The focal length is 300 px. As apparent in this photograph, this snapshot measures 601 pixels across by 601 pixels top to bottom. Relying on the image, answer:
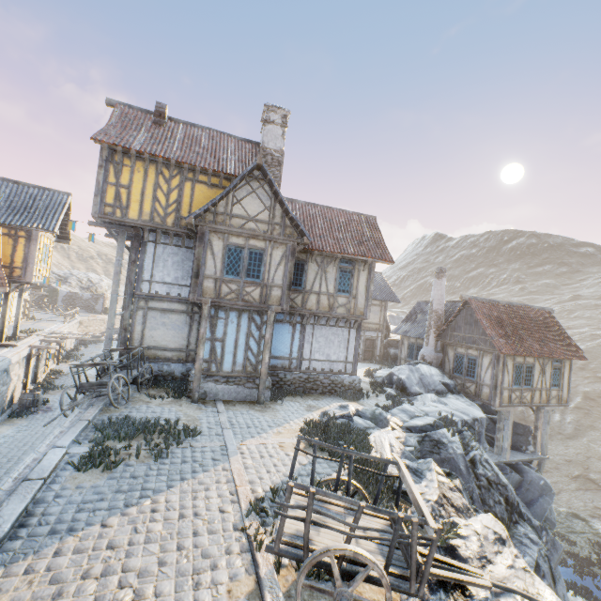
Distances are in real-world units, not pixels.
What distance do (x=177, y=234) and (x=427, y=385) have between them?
15.3m

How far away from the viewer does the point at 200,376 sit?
38.7 ft

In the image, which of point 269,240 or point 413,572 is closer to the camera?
point 413,572

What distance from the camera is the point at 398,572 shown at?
3973 mm

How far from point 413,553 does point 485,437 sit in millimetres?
19106

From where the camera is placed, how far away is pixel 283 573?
4.66 m

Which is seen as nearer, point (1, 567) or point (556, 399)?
point (1, 567)

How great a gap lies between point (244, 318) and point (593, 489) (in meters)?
32.9

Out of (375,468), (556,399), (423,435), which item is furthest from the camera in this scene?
(556,399)

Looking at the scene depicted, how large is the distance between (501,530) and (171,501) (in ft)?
20.4

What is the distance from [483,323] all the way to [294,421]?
12756 mm

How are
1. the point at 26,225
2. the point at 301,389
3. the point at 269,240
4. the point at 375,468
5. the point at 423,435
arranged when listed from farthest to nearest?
1. the point at 26,225
2. the point at 301,389
3. the point at 269,240
4. the point at 423,435
5. the point at 375,468

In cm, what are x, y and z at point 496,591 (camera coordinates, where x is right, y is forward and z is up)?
(282, 433, -419)

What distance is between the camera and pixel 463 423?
1282 centimetres

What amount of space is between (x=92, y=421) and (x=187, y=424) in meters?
2.93

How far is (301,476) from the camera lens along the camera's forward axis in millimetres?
7438

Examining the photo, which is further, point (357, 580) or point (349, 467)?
point (349, 467)

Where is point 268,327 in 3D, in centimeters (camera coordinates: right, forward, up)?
(-135, 1251, -111)

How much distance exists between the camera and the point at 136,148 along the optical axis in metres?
12.5

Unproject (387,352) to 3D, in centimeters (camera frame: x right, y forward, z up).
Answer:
(836, 2892, -502)

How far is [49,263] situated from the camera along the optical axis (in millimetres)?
20594

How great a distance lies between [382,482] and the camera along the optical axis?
524cm

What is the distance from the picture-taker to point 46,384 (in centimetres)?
2138
